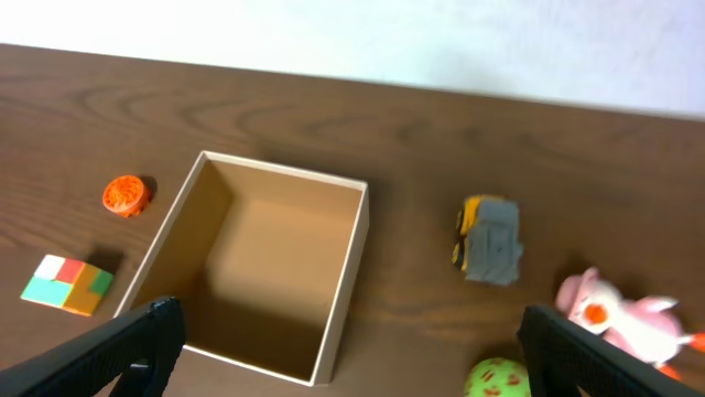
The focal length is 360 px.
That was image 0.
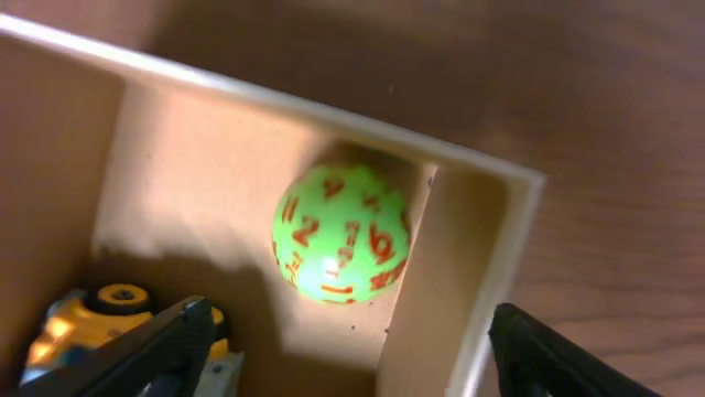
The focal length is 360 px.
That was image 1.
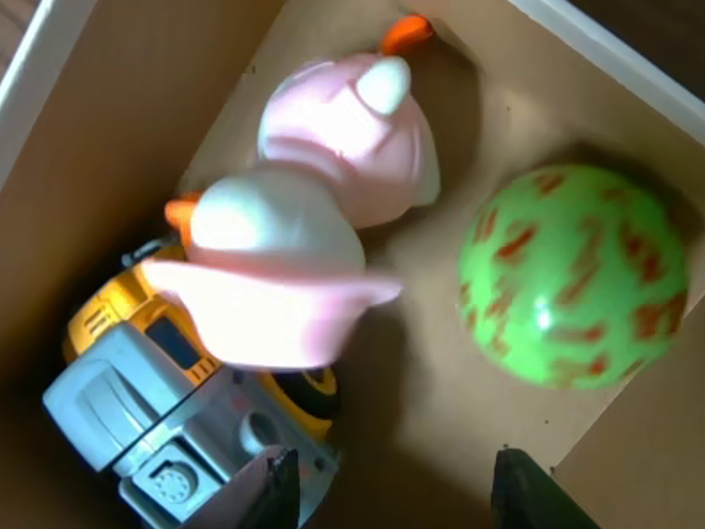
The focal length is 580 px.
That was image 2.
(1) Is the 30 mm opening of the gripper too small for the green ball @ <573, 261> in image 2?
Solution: yes
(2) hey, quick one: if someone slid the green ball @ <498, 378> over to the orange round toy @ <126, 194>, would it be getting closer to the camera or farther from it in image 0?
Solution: farther
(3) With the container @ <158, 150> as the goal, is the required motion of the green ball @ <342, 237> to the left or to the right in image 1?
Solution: left
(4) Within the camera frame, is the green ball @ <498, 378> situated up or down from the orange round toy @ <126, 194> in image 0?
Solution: down
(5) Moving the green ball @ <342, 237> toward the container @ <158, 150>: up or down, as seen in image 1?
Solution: up
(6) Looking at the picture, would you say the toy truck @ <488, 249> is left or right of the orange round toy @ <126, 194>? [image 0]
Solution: right
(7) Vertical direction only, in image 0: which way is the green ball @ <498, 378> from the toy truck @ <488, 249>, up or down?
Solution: down
